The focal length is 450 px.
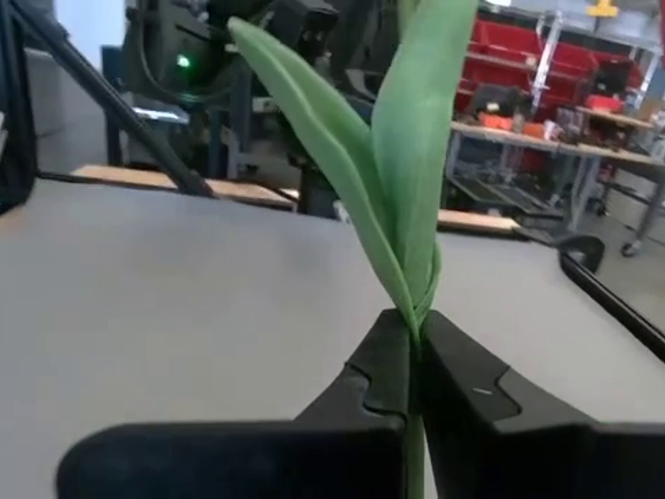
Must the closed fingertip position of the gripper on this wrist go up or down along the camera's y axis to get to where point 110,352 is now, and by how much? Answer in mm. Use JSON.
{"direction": "down", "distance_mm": 58}

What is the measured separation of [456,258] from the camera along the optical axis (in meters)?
0.599

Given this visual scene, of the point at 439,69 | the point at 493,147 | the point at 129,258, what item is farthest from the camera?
the point at 493,147

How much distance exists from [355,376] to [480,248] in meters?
0.609

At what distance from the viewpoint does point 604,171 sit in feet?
11.912

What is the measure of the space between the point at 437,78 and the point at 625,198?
4.414 meters

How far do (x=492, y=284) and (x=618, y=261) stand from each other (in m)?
3.402

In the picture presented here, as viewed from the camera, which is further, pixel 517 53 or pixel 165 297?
pixel 517 53

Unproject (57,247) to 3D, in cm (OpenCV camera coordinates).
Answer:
(-27.6, -0.2, 47.3)

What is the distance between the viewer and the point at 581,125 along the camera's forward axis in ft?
10.792

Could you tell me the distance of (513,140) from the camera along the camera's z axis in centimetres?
310.0

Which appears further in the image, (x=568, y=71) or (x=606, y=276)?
(x=568, y=71)

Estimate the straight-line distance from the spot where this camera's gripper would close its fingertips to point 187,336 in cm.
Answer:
30.6

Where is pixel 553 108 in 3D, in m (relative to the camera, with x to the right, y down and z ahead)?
(1.777, -1.130, 3.435)

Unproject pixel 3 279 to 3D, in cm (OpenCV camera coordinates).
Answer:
(-28.5, 2.6, 41.1)

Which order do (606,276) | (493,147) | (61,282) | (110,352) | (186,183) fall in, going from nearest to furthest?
(110,352) < (61,282) < (186,183) < (606,276) < (493,147)

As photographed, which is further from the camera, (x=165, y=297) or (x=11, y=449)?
(x=165, y=297)

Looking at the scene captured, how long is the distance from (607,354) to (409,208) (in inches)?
17.73

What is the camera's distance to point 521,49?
356.2 centimetres

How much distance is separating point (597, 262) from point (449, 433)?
0.704 meters

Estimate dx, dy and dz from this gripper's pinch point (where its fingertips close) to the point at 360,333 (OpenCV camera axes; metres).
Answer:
(0.007, 0.059, 0.306)

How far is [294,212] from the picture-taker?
0.648 m

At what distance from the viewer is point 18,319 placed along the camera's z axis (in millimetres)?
365

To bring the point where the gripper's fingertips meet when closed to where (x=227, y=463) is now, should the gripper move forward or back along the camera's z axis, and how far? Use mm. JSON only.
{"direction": "back", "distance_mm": 72}

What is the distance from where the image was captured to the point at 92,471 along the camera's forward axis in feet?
0.120

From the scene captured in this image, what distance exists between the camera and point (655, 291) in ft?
9.416

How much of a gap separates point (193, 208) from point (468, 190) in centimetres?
203.0
